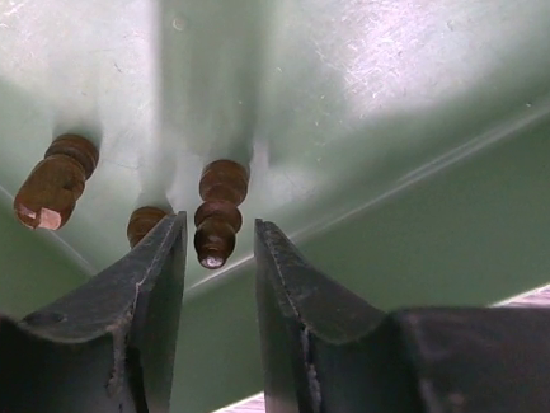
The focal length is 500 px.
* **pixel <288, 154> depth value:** 0.168 meters
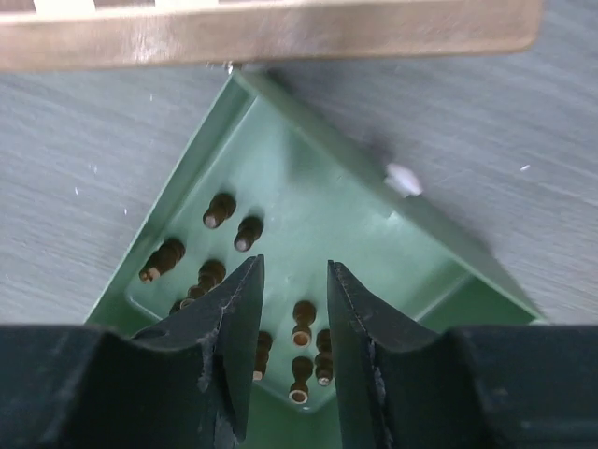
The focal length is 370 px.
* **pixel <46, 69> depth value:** 0.190 meters
